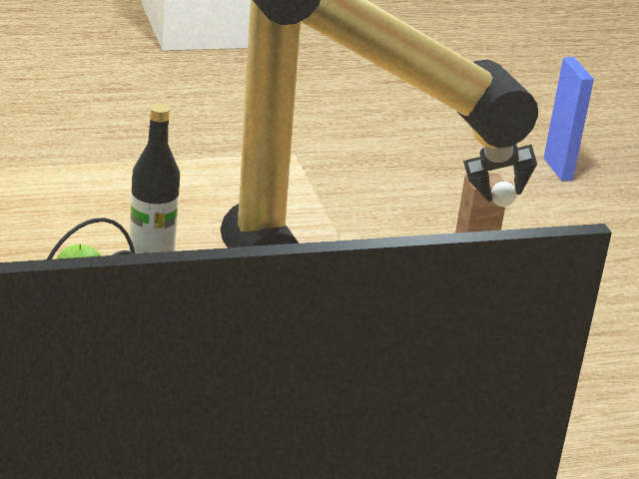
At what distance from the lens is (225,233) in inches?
105.12

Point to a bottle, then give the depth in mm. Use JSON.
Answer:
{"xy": [155, 190], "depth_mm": 2640}

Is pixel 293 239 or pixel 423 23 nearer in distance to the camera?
pixel 293 239

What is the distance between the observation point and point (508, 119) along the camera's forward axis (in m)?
2.53

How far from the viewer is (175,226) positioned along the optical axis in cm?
270.4

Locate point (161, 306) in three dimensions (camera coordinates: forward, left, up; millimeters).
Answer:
(1814, 171, -73)

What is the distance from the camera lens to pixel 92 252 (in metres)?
2.66

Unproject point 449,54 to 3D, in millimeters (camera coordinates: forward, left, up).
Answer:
(2505, -194, 276)

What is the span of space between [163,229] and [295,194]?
0.40 metres

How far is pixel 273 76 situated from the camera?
8.095 feet

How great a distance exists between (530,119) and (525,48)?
2.98m

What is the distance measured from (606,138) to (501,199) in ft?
7.46

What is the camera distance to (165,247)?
2705mm

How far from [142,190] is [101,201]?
306 millimetres

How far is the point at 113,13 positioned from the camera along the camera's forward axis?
17.655 feet

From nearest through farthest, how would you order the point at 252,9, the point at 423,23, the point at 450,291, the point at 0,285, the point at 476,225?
the point at 0,285 < the point at 450,291 < the point at 252,9 < the point at 476,225 < the point at 423,23

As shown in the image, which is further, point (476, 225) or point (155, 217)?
point (476, 225)

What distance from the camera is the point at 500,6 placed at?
18.844 ft
